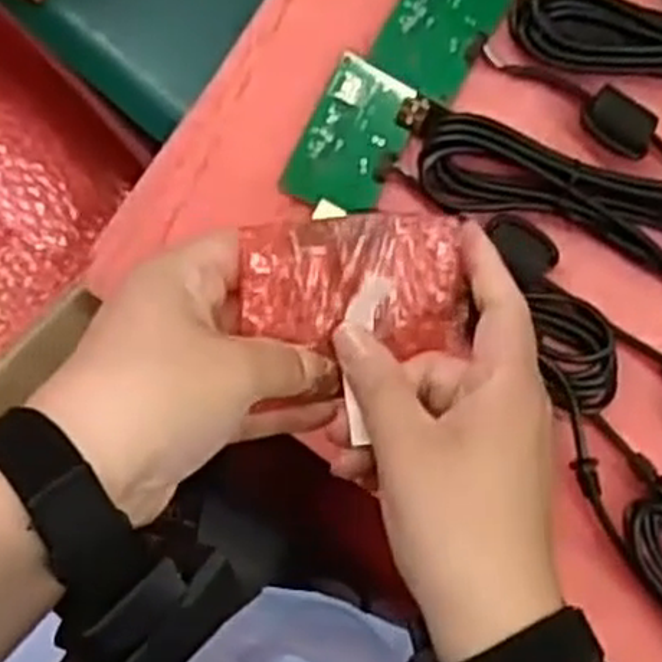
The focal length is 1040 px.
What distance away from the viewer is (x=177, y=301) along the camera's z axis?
1.132 feet

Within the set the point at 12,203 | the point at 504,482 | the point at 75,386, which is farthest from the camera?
the point at 12,203

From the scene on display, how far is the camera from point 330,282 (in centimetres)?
38.7

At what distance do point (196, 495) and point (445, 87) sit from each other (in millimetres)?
872

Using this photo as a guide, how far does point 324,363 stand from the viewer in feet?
1.299

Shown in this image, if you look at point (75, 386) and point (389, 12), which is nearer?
point (75, 386)

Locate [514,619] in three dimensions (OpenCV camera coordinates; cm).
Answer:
(6.1, 9.6, 34.2)

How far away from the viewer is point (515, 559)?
34.8 centimetres

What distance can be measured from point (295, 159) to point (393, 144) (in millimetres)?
47

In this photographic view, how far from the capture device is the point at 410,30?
493 mm

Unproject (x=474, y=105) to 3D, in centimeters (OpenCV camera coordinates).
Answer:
(6.6, -10.4, 48.9)

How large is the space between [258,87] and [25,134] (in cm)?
26.2

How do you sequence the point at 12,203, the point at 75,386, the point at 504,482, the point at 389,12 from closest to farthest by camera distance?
the point at 75,386
the point at 504,482
the point at 389,12
the point at 12,203

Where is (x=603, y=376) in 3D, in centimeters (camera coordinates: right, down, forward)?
(12.7, 2.1, 48.6)

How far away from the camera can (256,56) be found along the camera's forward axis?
501 millimetres

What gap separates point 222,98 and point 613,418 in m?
0.240

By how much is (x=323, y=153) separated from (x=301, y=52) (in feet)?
0.158

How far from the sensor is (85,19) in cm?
59.3

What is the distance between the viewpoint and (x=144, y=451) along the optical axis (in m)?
0.312

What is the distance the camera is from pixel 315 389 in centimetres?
39.6

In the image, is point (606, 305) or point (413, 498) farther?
point (606, 305)

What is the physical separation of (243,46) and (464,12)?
10.4cm

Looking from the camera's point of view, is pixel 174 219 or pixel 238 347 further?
pixel 174 219
